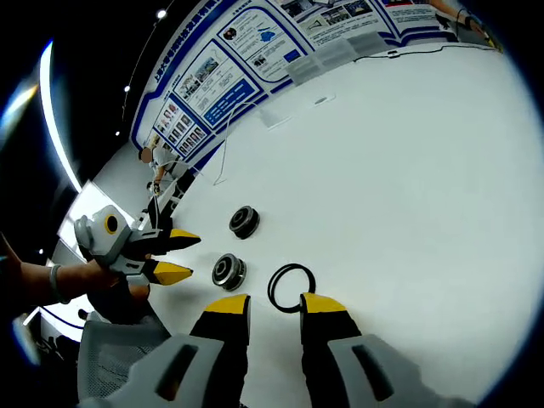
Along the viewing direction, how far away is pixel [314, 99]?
46.9 cm.
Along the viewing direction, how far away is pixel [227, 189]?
40.8 cm.
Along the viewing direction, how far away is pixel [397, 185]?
13.6 cm.
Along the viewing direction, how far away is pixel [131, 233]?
21.9 cm.
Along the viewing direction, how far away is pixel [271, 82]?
182.1 cm.
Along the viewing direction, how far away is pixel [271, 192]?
26.9 cm.
